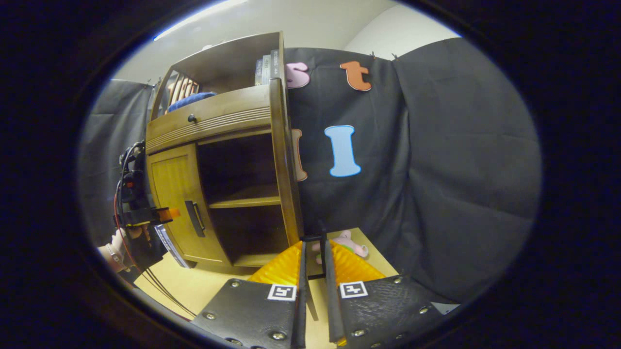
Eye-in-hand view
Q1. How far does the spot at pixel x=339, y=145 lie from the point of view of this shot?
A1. Roughly 83.5 cm.

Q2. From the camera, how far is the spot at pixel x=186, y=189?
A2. The spot at pixel x=186, y=189 sits about 38.4 cm away.

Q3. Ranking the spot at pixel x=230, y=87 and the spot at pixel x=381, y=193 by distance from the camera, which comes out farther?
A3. The farther one is the spot at pixel x=381, y=193.

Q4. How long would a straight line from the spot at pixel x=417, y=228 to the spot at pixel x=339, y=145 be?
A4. 85.0 cm

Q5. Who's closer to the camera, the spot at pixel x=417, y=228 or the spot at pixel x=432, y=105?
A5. The nearer one is the spot at pixel x=432, y=105.

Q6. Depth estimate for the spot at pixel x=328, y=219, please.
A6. About 91.3 cm from the camera.

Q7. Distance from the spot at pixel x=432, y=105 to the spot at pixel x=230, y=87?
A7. 119.5 cm or so.

